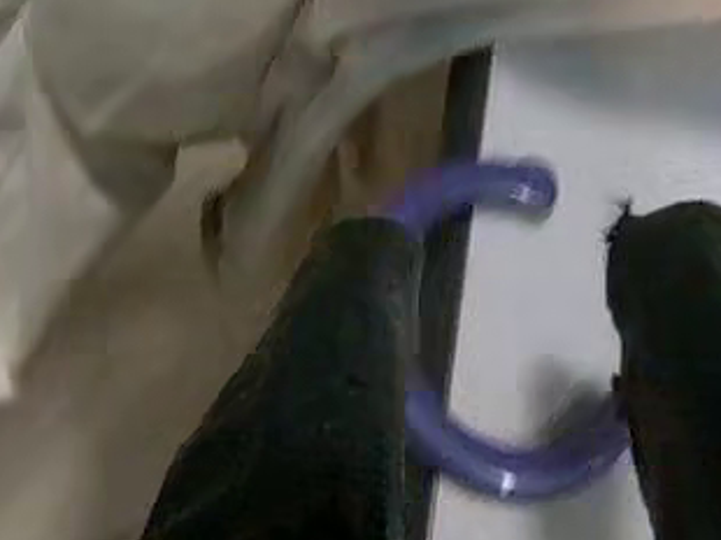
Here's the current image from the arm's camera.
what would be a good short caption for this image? gripper at a curved purple tube
From where the camera sits, does the spot at pixel (308, 396) lie nearer than the spot at pixel (480, 336)? Yes
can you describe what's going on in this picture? two dark gripper fingers reach in from the bottom and right, around a shiny purple curved tube. the tube sits over a white surface with a dark edge, and pale rumpled fabric fills the left and top. the whole shot is a bit blurry.
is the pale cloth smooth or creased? creased, with loose folds
